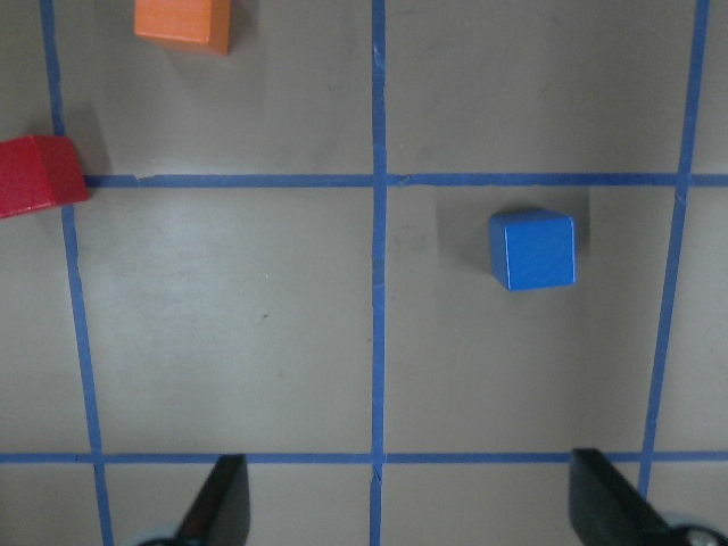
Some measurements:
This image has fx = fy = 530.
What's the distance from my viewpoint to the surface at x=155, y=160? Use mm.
408 millimeters
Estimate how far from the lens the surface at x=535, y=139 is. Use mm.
405 millimeters
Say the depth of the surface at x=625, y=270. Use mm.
430 millimeters
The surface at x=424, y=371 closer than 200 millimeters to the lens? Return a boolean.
False
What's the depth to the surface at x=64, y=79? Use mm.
394 millimeters
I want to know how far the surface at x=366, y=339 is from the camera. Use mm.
443 millimeters
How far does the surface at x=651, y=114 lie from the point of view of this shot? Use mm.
401 millimeters
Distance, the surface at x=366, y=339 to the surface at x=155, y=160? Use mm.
220 millimeters
